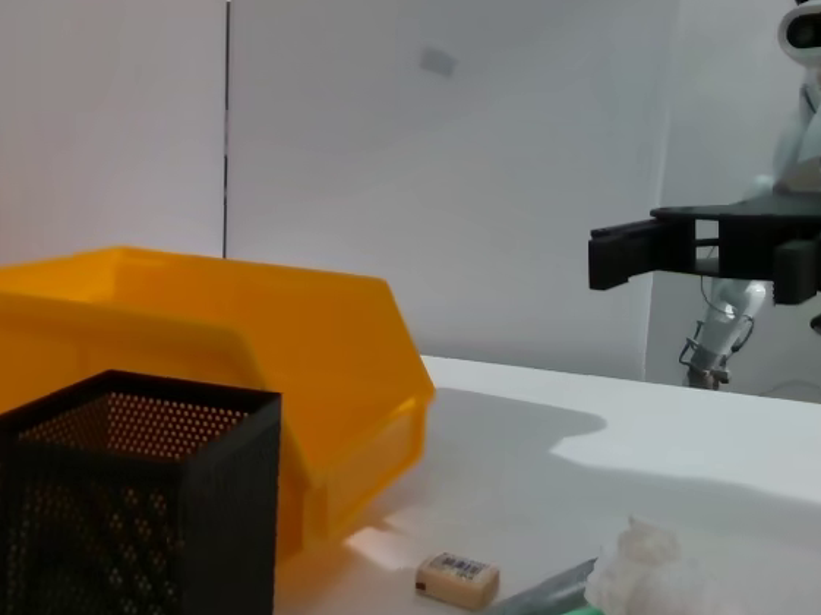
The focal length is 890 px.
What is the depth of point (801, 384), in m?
2.608
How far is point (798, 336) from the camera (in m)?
2.592
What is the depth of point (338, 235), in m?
0.836
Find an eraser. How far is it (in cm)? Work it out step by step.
Location: (458, 577)
Edge pixels: (416, 569), (496, 592)
Apparent size = sqrt((496 - 416)^2 + (592 - 569)^2) = 83 px
True size ≈ 3.7 cm
Depth = focal length * true size / apparent size = 890 * 3.7 / 83 = 39.7 cm
